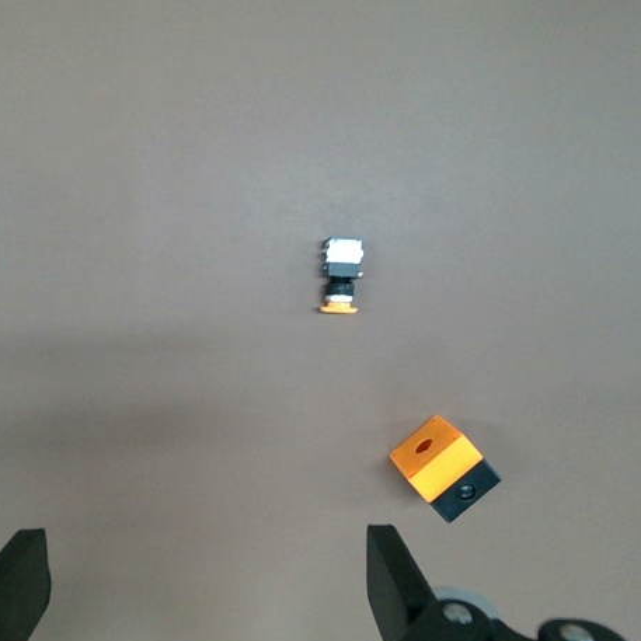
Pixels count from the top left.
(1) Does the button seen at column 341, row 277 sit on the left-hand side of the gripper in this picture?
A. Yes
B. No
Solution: B
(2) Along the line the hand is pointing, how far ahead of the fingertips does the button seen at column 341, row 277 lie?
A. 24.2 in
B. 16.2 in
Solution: B
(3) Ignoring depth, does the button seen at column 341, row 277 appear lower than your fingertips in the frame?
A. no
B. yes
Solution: A
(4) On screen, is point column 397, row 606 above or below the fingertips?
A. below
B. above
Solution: A
